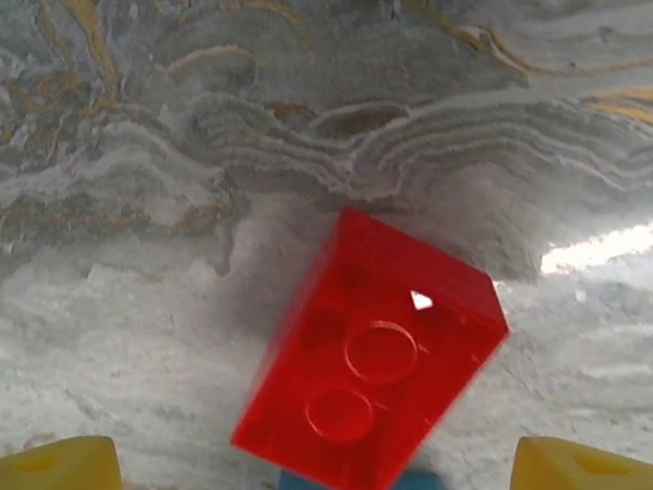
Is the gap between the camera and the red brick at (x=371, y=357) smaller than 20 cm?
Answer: Yes.
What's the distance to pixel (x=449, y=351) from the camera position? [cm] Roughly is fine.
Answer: 10
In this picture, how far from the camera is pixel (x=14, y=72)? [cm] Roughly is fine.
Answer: 11
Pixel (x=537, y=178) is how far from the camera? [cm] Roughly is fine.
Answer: 11
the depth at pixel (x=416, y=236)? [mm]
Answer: 116
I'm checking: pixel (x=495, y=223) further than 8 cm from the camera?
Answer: Yes.
